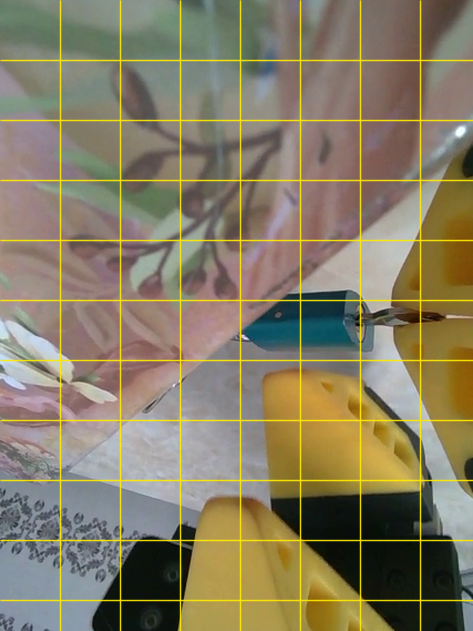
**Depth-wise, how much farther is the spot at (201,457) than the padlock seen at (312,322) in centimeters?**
~28.9 cm.

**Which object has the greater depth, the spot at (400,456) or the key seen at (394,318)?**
The spot at (400,456).

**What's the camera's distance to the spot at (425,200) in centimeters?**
~12.6 cm.

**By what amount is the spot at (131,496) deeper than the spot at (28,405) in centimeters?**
~51.7 cm.

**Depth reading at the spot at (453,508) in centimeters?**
~30.7 cm.

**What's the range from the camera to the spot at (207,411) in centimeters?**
~29.2 cm.

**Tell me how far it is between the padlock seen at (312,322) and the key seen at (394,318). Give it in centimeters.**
~1.7 cm.

